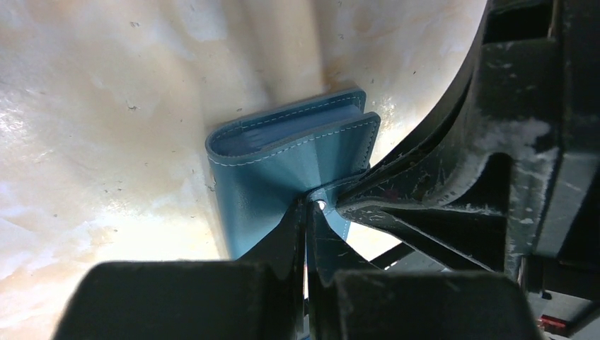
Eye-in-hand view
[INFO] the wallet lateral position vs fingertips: Left: 0.3 inches
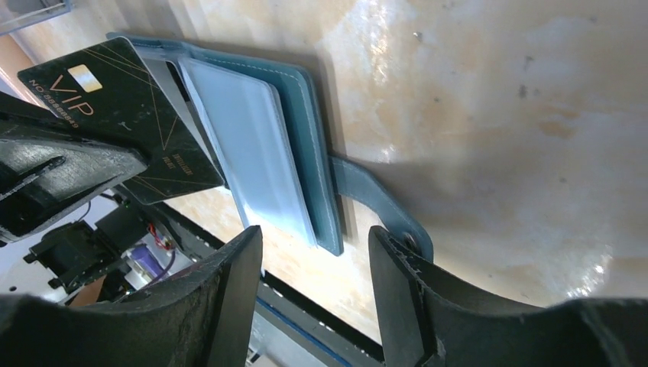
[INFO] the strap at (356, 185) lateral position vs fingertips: Right: 0.7 inches
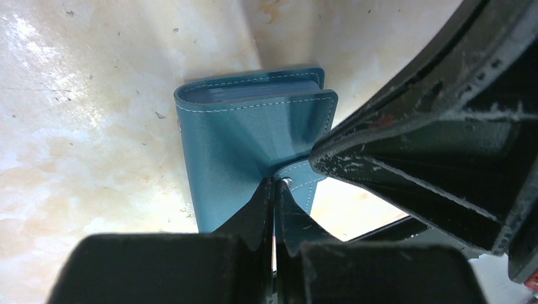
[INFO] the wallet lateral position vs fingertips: Left: 0.3 inches
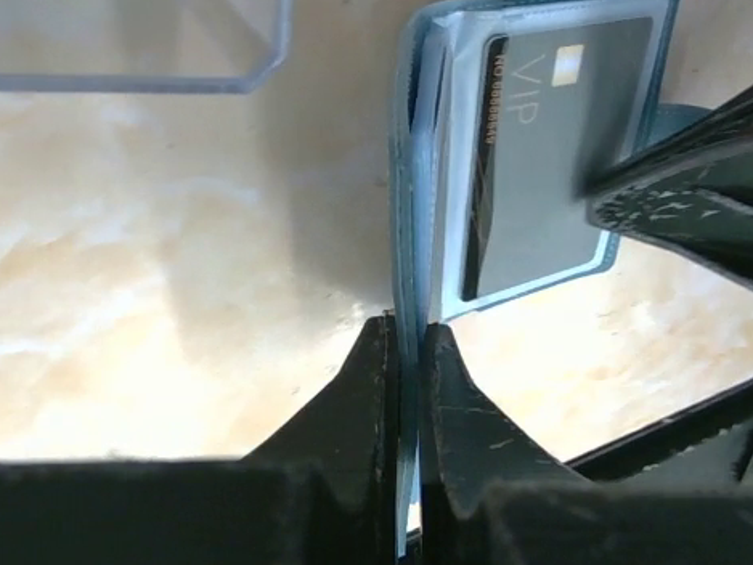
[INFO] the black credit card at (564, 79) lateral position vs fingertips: Right: 1.7 inches
